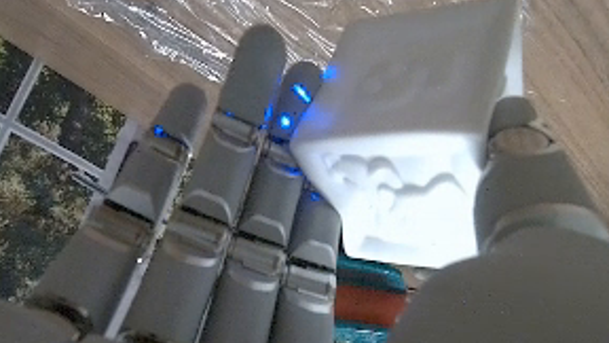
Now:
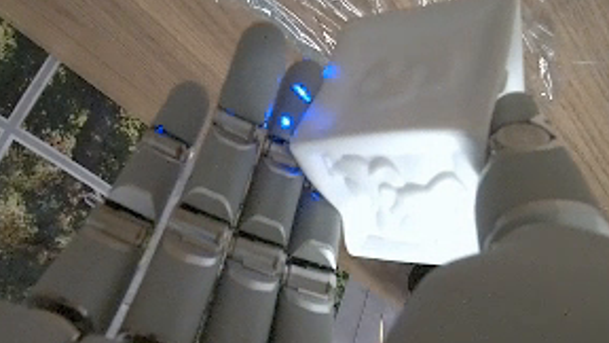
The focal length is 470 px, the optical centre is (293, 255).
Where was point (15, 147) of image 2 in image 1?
[13, 137]
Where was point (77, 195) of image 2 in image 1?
[64, 173]
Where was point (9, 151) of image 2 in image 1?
[8, 141]
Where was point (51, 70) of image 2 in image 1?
[37, 72]
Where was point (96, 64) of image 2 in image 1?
[71, 69]
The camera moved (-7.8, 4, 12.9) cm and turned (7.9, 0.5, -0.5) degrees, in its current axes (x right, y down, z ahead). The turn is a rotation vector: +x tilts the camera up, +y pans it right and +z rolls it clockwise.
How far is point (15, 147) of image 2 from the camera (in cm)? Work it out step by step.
Same point in image 1: (13, 137)
Lens distortion: small, but non-square pixels can throw off triangulation
Depth ≈ 44.4 cm
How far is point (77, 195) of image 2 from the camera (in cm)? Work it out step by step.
Same point in image 1: (64, 173)
Lens distortion: small, but non-square pixels can throw off triangulation
Depth ≈ 47.2 cm
